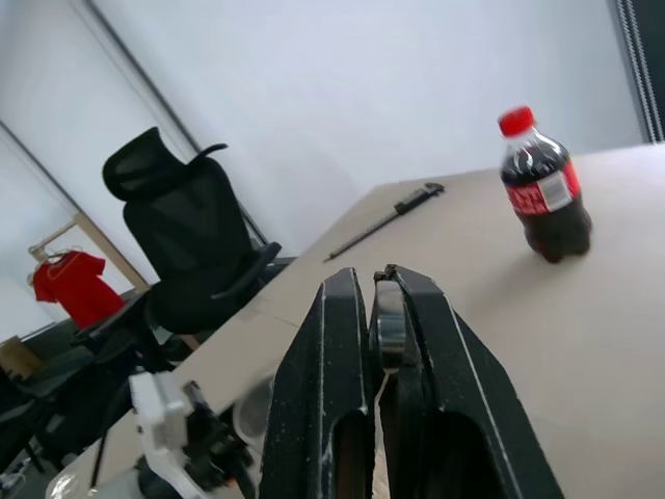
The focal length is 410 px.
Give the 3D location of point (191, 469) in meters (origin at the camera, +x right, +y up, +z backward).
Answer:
(-0.095, -0.157, -0.283)

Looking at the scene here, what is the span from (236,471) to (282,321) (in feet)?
1.11

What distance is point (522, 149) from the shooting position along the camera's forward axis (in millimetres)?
373

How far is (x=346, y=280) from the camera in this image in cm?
8.4

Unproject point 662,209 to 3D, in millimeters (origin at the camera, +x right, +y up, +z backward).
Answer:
(320, 35, -385)

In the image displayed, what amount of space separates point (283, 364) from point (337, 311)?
0.01 m

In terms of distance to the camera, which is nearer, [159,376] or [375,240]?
[159,376]

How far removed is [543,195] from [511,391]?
0.36 meters

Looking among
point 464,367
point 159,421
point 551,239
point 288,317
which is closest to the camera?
point 464,367

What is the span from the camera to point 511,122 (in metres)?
0.37

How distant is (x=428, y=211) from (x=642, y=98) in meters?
0.41

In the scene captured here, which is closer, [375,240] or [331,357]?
[331,357]

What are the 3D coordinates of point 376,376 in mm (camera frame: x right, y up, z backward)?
(8, -21, -67)

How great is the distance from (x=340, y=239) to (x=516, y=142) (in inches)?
16.73

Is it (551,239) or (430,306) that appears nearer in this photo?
(430,306)

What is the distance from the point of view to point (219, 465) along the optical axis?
291mm

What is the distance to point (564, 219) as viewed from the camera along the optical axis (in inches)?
14.82

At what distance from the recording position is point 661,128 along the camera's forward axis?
0.67 meters

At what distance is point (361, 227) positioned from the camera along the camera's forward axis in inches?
29.89

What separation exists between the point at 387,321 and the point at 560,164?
364 millimetres

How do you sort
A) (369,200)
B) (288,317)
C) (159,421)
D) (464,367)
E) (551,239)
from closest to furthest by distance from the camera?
(464,367) → (159,421) → (551,239) → (288,317) → (369,200)

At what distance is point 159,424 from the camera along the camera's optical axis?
26.9 centimetres

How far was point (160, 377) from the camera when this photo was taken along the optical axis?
30.3 cm
